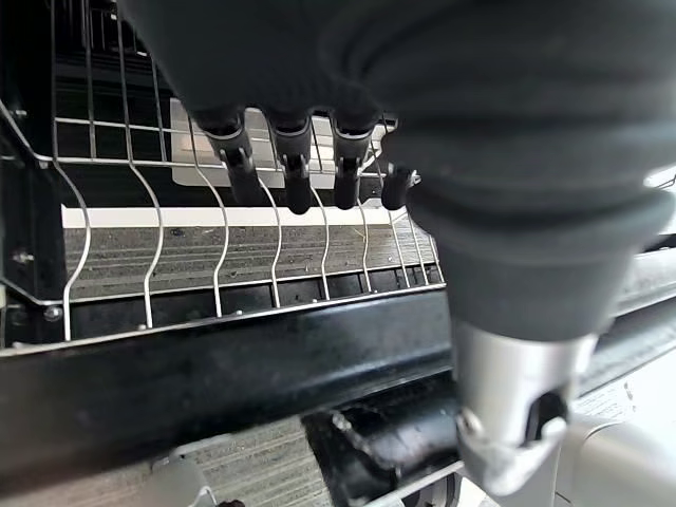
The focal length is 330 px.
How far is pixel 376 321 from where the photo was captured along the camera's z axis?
0.549 feet

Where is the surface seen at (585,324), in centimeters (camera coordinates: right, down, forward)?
(5.0, 1.1, 6.7)

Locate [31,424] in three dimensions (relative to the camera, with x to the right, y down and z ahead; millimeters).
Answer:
(-104, 50, 107)

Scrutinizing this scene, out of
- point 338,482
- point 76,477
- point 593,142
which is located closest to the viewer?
point 593,142

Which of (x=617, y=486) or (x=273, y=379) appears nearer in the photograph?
(x=273, y=379)

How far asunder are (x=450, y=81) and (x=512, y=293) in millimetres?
40

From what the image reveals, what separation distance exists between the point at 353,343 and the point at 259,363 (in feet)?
0.149

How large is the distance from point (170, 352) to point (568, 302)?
131 millimetres

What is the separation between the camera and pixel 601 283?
6.1 cm

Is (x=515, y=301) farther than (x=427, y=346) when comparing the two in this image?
No

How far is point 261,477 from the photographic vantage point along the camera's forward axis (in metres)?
0.612

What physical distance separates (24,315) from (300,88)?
228mm

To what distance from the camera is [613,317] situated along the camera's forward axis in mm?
239

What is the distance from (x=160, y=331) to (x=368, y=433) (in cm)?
10.3

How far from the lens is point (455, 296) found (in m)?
0.074

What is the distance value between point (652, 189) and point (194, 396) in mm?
147

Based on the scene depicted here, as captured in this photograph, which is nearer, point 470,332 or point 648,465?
point 470,332

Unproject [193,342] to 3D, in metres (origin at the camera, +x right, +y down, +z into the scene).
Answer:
(-0.061, 0.028, 0.132)

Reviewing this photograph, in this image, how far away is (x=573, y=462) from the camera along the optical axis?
24.7cm

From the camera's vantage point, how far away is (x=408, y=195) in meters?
0.072

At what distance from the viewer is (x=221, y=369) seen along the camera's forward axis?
0.134 m

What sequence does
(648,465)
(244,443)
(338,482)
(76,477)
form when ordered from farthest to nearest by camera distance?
1. (244,443)
2. (648,465)
3. (338,482)
4. (76,477)

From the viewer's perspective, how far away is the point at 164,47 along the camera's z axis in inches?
2.57
